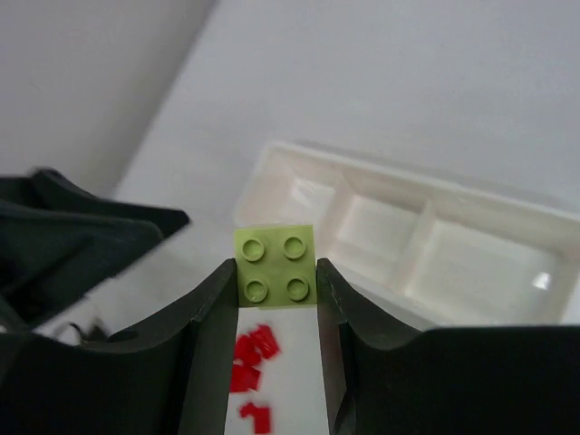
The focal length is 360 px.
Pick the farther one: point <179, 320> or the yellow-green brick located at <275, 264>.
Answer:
The more distant is the yellow-green brick located at <275, 264>.
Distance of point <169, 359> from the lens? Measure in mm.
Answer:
Roughly 61 mm.
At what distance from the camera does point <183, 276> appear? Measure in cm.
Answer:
47.1 cm.
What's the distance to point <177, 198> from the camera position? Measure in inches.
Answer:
20.9 in or so.
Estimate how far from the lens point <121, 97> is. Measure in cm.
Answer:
The camera is 66.4 cm from point <121, 97>.
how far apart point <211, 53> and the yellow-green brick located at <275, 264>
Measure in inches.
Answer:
About 22.6 in, straight-line.
